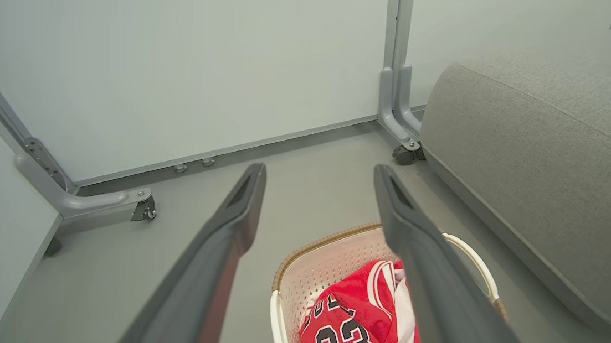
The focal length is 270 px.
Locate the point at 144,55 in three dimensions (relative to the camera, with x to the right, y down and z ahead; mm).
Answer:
(-376, -272, 622)

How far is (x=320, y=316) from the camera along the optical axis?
41.7 cm

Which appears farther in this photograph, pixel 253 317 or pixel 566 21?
pixel 566 21

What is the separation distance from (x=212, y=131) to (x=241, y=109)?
108 mm

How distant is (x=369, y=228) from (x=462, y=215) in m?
0.33

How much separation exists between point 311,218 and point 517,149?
0.46m

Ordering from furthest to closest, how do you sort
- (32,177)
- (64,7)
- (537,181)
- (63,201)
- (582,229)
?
(63,201) → (32,177) → (64,7) → (537,181) → (582,229)

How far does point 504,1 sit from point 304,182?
0.83 m

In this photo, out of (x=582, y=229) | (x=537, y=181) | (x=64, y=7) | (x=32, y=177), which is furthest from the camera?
(x=32, y=177)

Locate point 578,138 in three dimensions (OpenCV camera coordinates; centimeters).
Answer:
(38.6, -4.6, 35.6)

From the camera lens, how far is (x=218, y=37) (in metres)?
0.64

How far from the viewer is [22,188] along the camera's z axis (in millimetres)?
572

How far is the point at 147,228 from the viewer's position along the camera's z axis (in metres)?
0.72

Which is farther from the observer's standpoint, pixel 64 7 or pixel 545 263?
pixel 64 7

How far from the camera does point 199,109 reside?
2.423 ft

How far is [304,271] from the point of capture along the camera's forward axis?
47.1 cm

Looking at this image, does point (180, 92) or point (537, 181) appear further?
point (180, 92)

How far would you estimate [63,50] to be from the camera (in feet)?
1.88

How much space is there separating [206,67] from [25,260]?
567mm

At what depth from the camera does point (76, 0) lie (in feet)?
1.72

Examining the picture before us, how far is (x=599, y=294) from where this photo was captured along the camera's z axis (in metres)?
0.36

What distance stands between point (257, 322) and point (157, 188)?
536 millimetres

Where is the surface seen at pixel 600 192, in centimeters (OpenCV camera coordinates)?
(39.1, 2.9, 33.2)
